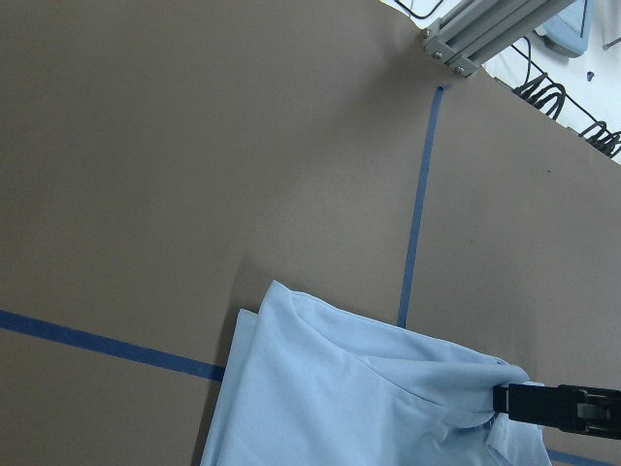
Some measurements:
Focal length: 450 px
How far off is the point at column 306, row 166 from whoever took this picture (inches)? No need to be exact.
About 16in.

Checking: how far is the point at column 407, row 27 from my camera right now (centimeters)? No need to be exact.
I'd estimate 50cm.

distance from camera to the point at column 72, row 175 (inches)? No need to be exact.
About 12in.

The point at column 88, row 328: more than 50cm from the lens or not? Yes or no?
no

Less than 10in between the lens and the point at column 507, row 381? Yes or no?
no

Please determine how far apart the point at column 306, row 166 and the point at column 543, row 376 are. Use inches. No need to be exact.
Estimated: 13in.

